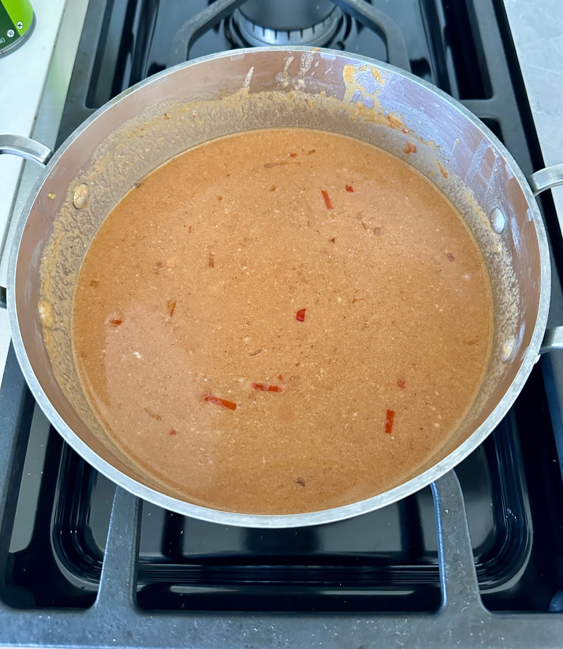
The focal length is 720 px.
(1) Please tell me the depth of the pan rim located at [318, 514] as seen from the camera.
Solution: 38.6 cm
(2) Before I pick it up, is the pan rim located at [318, 514] wider than 20 cm? Write 1 for yes and 0 for no.
Solution: 1
